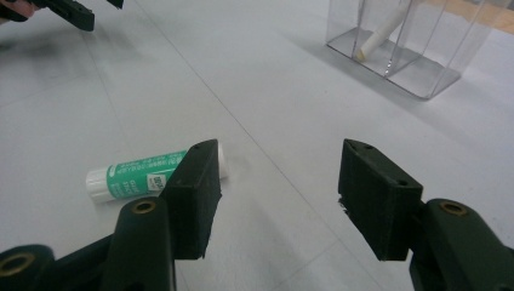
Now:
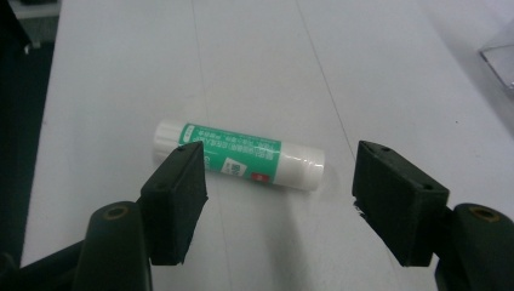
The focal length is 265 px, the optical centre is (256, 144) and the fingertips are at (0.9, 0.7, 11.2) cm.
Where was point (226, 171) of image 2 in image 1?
[152, 187]
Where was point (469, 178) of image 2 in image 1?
[347, 123]
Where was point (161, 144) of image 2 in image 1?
[94, 185]
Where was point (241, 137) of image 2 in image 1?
[155, 157]
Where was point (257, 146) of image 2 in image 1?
[168, 157]
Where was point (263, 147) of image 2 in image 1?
[173, 156]
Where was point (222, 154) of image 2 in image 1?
[143, 173]
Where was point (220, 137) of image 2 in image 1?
[138, 163]
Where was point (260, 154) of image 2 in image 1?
[171, 162]
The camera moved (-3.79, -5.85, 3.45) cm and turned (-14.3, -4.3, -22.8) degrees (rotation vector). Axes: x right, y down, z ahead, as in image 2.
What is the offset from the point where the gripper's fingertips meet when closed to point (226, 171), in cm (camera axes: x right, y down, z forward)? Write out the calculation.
In image 1: (152, 187)
Lens distortion: small
Corrected for the turn = (152, 187) rotated by (14.3, 4.3, 22.8) degrees = (178, 83)
Shift in y = 83 - 171 = -88 px
Pixels from centre = 83 - 144 = -61 px
Depth = (focal length * move down - pixels from centre * move ahead) / shift = (265 * (-5.85) - (-61) * 3.45) / (-88) = (-1550.25 - (-210.45)) / (-88) = -1339.8 / (-88) = 15.2 cm
Right of the camera = (x - centre x) * depth / focal length = (226 - 256) * 15.2 / 265 = -1.7 cm
Down from the camera = (y - centre y) * depth / focal length = (171 - 144) * 15.2 / 265 = 1.5 cm
Offset = (right, down, depth) - fingertips = (-1.7, 1.5, 15.2) - (0.9, 0.7, 11.2) = (-2.6, 0.8, 4.0) cm
Between the fingers? no
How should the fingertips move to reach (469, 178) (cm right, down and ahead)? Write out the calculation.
In image 1: (347, 123)
Lens distortion: small
Corrected for the turn = (347, 123) rotated by (14.3, 4.3, 22.8) degrees = (388, 98)
Shift in x = 388 - 469 = -81 px
Pixels from centre = 388 - 256 = 132 px
Depth = (focal length * move right - pixels from centre * move ahead) / shift = (265 * (-3.79) - 132 * 3.45) / (-81) = (-1004.35 - 455.4) / (-81) = -1459.75 / (-81) = 18.0 cm
Right of the camera: about 14.7 cm
Down from the camera: about 2.3 cm
Offset = (right, down, depth) - fingertips = (14.7, 2.3, 18.0) - (0.9, 0.7, 11.2) = (13.8, 1.6, 6.8) cm
Between the fingers? no
